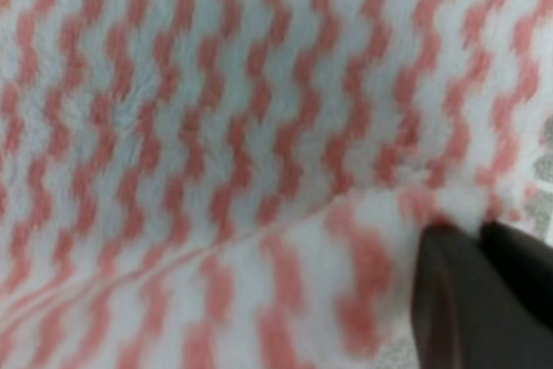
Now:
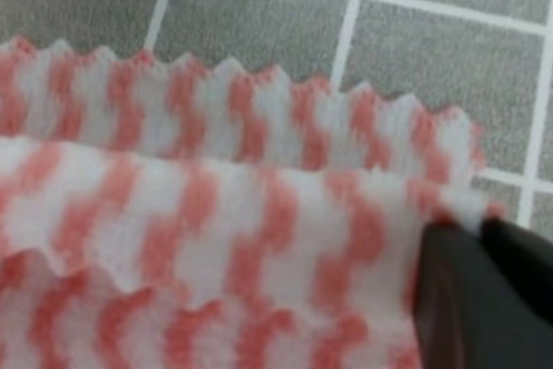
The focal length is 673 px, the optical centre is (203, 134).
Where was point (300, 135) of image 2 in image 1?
out of view
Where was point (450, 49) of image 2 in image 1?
out of view
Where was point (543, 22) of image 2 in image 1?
out of view
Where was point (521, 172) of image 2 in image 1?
out of view
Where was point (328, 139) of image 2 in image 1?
out of view
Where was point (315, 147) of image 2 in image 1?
out of view
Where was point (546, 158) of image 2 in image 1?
out of view
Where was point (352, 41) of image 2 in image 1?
out of view
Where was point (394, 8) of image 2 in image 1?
out of view
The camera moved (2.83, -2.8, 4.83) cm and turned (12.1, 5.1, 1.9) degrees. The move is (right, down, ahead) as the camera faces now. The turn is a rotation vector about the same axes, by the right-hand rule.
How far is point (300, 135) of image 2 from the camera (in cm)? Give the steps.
Same point in image 1: out of view, so can't triangulate
Estimated depth ≈ 15.5 cm
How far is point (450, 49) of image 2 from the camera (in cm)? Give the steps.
Same point in image 1: out of view, so can't triangulate
Estimated depth ≈ 16.8 cm
